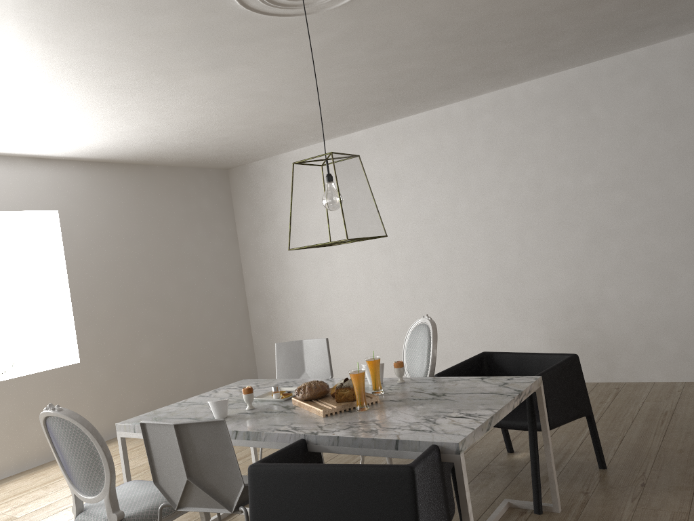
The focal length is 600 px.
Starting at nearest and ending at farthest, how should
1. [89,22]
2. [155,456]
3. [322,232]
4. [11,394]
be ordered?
[155,456] < [89,22] < [11,394] < [322,232]

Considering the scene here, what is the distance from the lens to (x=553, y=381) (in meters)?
2.72

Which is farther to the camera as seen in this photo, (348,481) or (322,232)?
(322,232)

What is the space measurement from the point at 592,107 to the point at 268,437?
11.5ft

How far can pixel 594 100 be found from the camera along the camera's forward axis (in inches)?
175

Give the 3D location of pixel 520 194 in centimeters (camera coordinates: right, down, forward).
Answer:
(139, -53, 480)

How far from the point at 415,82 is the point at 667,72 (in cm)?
173

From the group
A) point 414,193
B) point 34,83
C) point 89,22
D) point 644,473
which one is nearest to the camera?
point 89,22

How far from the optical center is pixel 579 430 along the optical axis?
11.7 ft

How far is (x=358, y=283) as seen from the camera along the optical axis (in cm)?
574

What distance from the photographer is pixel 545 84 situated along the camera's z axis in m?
4.62

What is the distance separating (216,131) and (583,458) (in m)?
3.51

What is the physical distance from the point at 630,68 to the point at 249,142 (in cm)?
312

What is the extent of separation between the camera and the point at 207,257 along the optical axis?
244 inches

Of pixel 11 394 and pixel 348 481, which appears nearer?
pixel 348 481

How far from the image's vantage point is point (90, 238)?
5.14 metres

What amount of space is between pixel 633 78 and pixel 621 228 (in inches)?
42.0

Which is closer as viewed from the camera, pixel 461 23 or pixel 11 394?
pixel 461 23

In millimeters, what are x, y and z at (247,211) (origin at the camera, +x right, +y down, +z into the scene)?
(-1069, -529, 6473)

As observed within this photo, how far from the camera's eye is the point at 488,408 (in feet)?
7.21

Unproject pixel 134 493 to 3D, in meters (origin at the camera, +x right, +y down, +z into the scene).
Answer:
(-0.85, 0.94, 2.42)

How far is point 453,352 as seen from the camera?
5.24 m

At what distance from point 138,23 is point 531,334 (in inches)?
143
